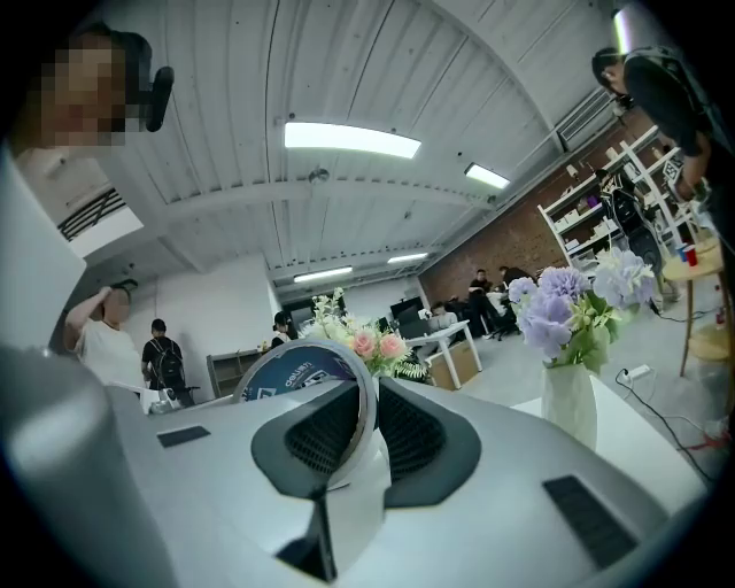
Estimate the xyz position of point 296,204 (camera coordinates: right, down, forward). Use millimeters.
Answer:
(-929, -1159, 2035)

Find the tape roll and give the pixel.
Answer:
(296, 373)

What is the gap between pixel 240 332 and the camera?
2.068m

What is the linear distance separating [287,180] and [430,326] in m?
2.513

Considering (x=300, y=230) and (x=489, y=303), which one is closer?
(x=300, y=230)

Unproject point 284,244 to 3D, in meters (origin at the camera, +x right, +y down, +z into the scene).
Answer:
(-1.398, -0.827, 2.678)

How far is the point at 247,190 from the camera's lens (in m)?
1.460

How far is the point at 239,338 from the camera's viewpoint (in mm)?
2032

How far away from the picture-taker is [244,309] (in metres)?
2.201

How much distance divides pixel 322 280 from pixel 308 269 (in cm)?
52.6

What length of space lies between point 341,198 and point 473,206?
2.732 m

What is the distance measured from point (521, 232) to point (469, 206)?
1364mm

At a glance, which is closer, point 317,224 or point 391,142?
point 391,142

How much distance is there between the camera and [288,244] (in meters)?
2.717

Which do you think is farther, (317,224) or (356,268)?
(356,268)

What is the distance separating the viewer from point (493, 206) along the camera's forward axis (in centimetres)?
327.0

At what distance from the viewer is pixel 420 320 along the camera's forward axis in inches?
90.57

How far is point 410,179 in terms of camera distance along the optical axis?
2.238m
